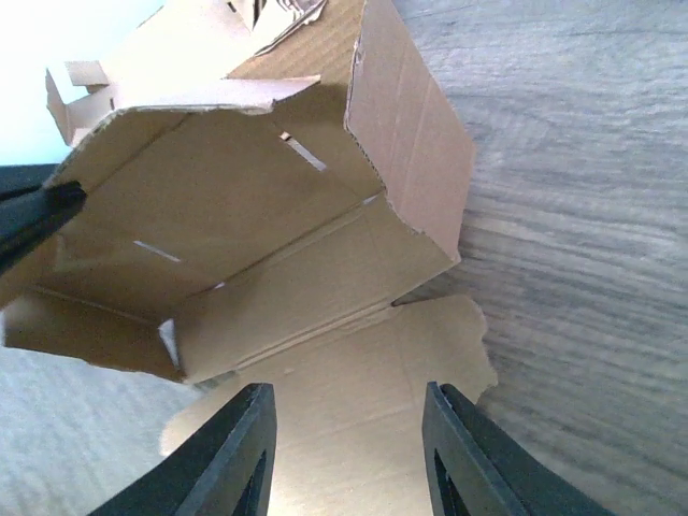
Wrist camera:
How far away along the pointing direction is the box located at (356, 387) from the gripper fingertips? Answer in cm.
Approximately 8.4 centimeters.
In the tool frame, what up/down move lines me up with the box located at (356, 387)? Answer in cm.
Down 7.0 centimeters.
